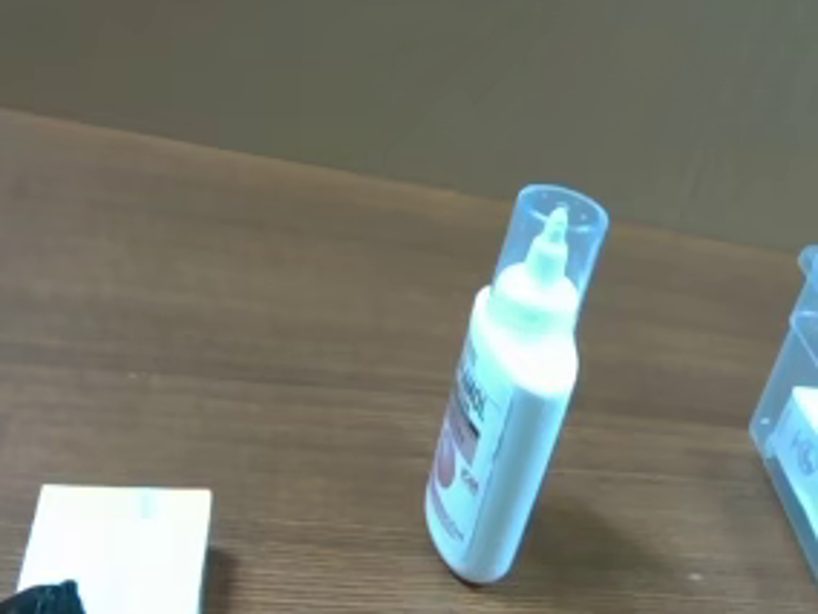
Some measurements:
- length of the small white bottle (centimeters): 14.1
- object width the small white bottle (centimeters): 3.9
